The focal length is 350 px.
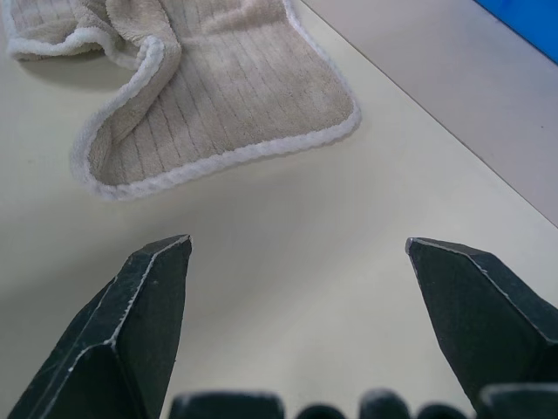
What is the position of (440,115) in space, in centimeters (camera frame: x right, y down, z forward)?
(14.2, -8.0, 29.1)

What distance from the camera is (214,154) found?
0.234 m

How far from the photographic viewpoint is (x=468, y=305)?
0.241 ft

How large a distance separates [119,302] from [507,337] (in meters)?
0.071

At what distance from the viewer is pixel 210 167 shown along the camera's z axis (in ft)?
0.755

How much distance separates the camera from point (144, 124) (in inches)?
9.45

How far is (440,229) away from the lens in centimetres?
23.6

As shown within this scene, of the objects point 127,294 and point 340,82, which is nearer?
point 127,294

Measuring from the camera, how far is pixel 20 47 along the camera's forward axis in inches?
9.85

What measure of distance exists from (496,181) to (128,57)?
30.0 centimetres

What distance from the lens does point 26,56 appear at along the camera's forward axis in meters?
0.250

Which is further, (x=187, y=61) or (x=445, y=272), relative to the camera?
(x=187, y=61)

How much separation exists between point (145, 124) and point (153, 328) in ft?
0.663

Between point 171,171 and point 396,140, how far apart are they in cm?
17.1

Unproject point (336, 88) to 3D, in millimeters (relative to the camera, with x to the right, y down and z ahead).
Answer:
(51, -99, 282)

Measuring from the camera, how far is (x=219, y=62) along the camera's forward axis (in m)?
0.273

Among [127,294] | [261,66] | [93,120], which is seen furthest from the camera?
[261,66]

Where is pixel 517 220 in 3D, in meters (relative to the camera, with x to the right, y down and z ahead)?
(0.179, 0.008, 0.250)

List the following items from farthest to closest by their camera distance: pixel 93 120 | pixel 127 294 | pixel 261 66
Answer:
pixel 261 66, pixel 93 120, pixel 127 294

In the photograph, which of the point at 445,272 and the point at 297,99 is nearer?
the point at 445,272

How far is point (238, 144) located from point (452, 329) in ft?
0.619

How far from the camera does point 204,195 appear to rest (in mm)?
220
